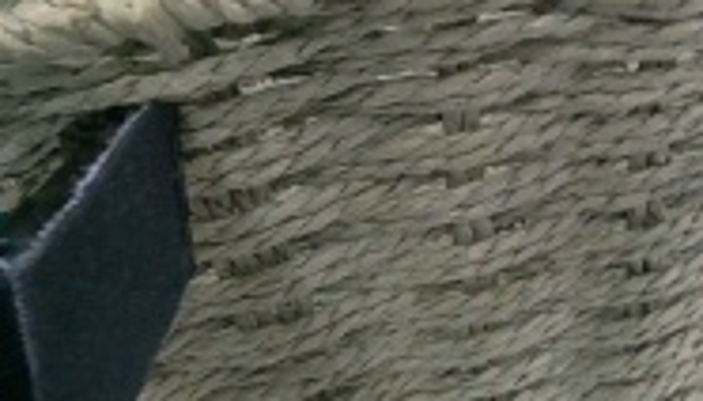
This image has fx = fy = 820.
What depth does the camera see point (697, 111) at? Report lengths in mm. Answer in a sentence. Looking through the camera, point (697, 111) is about 103 millimeters away.
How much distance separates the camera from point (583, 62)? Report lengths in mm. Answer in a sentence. Point (583, 62) sits 110 millimeters from the camera.
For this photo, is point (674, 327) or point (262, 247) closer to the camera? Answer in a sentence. Of the two, point (674, 327) and point (262, 247), the one nearest the camera is point (262, 247).
